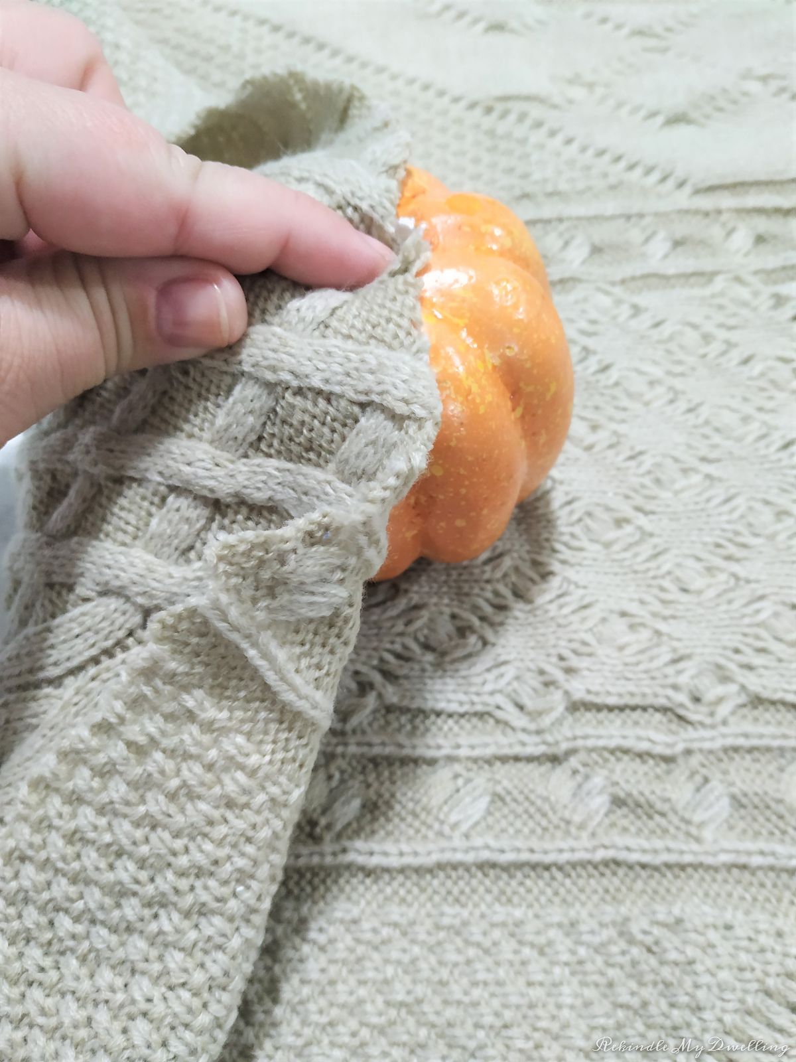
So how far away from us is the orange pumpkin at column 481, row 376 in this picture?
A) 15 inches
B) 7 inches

B)

